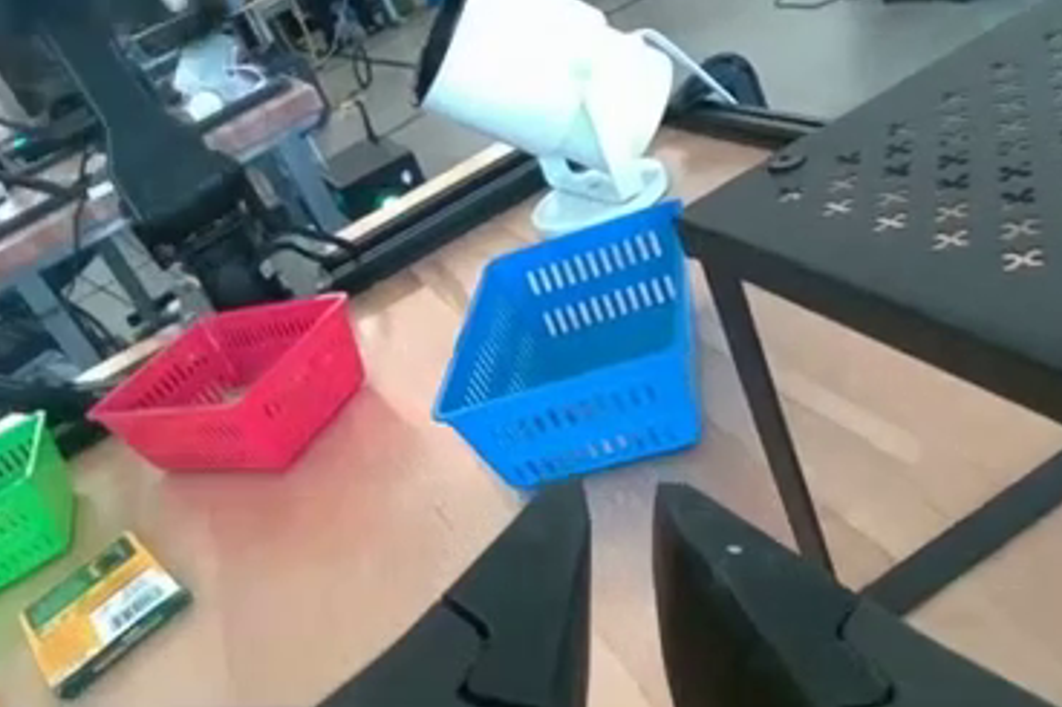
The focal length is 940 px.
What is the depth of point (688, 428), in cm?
39.3
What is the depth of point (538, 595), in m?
0.074
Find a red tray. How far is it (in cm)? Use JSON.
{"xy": [229, 428], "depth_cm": 52.3}
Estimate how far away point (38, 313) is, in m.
2.001
